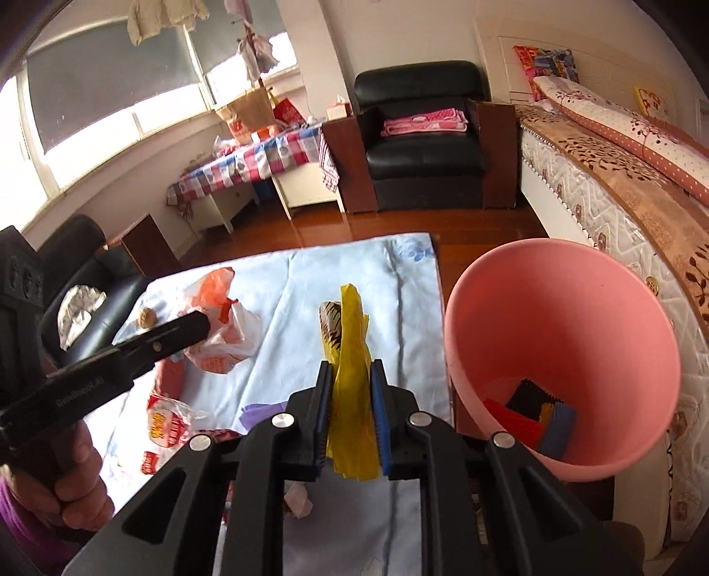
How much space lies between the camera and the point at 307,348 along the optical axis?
0.826 ft

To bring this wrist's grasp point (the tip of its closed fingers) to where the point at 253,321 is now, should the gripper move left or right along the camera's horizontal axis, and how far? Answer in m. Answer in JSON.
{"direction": "left", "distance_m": 0.060}

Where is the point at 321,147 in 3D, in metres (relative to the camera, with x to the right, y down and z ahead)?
(-0.149, -0.751, 1.178)

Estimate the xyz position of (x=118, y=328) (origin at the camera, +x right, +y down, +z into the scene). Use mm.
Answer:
(-896, 101, 757)

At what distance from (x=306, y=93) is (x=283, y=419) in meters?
2.077

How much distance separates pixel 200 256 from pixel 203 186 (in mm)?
489

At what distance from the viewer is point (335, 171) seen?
1219 mm

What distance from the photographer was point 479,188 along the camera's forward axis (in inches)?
44.23

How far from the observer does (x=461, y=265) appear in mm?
987

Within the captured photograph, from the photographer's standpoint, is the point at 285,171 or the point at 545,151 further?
the point at 285,171

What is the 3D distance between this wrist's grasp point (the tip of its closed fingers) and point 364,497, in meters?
0.090

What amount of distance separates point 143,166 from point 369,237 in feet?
5.409

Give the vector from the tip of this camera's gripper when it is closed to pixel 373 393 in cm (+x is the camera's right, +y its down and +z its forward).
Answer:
(0.7, -0.2, -3.0)

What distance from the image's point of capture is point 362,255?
30.5cm

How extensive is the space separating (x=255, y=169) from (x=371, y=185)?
25.91 inches

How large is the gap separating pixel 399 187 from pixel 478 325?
3.779 ft

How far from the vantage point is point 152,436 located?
0.175 m

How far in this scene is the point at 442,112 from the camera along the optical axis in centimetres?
118.5

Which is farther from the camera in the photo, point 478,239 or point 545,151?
point 478,239

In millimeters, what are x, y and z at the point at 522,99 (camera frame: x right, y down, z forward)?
(1031, -1227, 1060)

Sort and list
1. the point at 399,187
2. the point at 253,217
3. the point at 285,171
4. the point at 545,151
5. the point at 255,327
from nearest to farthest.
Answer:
the point at 255,327 → the point at 545,151 → the point at 399,187 → the point at 285,171 → the point at 253,217

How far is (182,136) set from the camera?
152.8cm

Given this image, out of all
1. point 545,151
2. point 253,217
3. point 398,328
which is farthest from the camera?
point 253,217

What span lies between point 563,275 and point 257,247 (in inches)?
60.65

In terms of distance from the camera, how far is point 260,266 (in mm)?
353

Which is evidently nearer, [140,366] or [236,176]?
[140,366]

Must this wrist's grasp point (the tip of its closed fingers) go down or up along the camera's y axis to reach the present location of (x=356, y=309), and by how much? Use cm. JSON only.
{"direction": "up", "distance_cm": 3.3}
